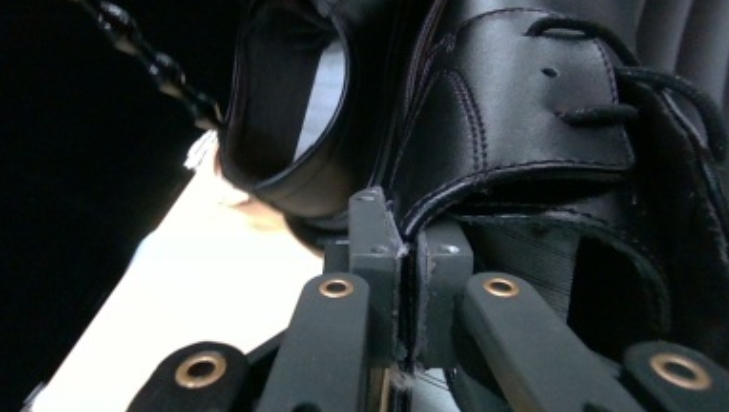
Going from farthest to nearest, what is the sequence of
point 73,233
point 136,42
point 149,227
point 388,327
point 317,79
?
1. point 149,227
2. point 73,233
3. point 317,79
4. point 136,42
5. point 388,327

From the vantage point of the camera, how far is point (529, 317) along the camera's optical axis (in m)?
0.067

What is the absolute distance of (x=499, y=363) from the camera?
61 millimetres

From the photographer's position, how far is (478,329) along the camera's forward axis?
6.9cm

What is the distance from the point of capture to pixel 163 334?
427mm

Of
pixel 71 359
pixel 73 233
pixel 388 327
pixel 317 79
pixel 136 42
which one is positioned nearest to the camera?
pixel 388 327

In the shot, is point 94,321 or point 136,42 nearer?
point 136,42

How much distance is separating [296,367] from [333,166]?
0.498ft

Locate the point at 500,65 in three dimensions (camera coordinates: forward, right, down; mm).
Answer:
(99, 33, -34)

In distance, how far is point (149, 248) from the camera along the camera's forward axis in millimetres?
503

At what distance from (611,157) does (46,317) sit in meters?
0.617

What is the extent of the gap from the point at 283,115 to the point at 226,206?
260mm

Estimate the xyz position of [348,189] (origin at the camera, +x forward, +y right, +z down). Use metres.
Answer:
(0.223, -0.009, -0.009)

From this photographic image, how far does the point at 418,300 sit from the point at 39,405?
0.548 m

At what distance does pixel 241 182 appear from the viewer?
0.206 m

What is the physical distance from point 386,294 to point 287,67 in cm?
20.4

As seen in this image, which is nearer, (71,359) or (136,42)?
(136,42)

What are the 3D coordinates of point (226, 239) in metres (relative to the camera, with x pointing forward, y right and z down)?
(0.460, -0.154, 0.037)

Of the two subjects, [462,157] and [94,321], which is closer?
[462,157]

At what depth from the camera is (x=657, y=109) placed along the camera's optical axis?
0.093 meters

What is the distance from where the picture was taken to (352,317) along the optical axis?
0.218ft

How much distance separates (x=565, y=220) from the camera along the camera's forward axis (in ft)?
0.271

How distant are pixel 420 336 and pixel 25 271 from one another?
578mm
